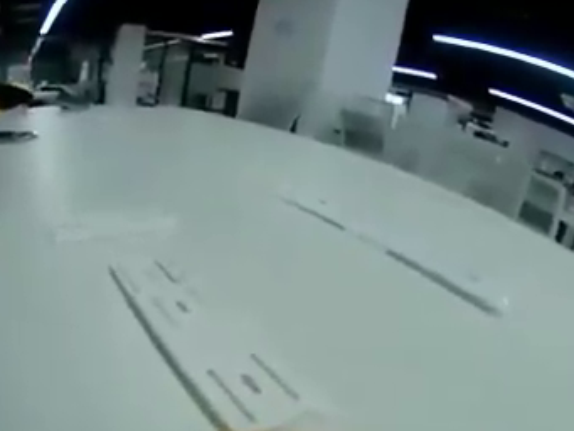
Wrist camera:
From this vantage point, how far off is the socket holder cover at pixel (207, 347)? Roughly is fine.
15cm from the camera.
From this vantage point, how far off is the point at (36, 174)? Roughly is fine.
35cm from the camera.
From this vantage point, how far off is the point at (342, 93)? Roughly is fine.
292cm from the camera.
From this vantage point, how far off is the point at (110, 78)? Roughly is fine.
484cm from the camera.
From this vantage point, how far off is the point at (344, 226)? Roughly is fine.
37cm from the camera.
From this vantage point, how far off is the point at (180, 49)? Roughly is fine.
535cm from the camera.
